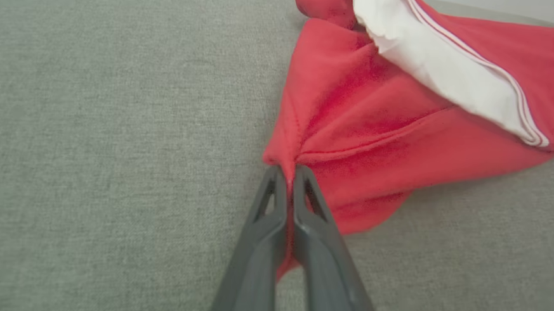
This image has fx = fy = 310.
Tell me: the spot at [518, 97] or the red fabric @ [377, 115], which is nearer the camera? the red fabric @ [377, 115]
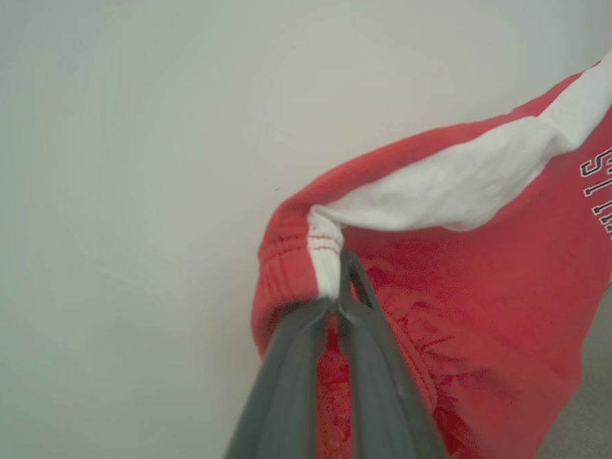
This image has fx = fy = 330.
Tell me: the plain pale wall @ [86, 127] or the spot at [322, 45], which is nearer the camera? the plain pale wall @ [86, 127]
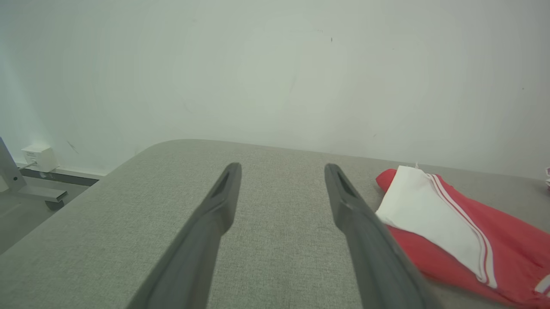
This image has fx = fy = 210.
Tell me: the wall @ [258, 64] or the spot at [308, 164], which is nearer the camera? the spot at [308, 164]
